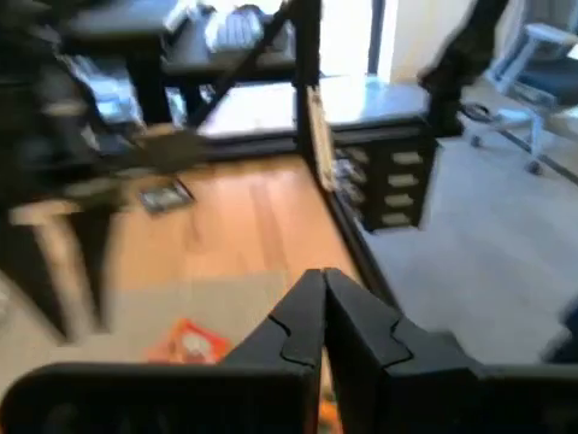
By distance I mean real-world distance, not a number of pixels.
Find the distance between pixel (x=352, y=88) and pixel (x=110, y=393). No need to be exact. Tell me briefly.
Answer:
distance from pixel (x=352, y=88) to pixel (x=110, y=393) is roughly 3.4 metres
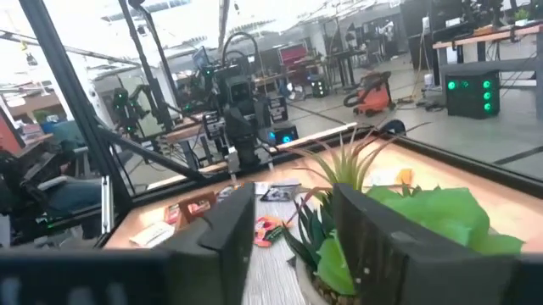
Find the distance between pixel (x=279, y=57) and pixel (x=255, y=23). No need to be exact. Tell me briefly.
Answer:
distance from pixel (x=279, y=57) to pixel (x=255, y=23) is roughly 0.6 metres
